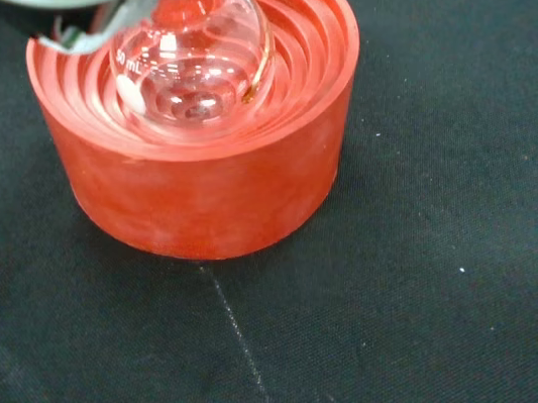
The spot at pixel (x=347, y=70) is 0.05 meters above the table.
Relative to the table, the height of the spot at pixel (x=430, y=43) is 0.00 meters.
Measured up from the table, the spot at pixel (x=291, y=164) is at 0.03 meters.
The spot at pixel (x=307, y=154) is 0.03 meters above the table.
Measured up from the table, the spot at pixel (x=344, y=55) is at 0.04 meters.
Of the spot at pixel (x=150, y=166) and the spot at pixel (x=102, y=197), the spot at pixel (x=150, y=166) is higher.
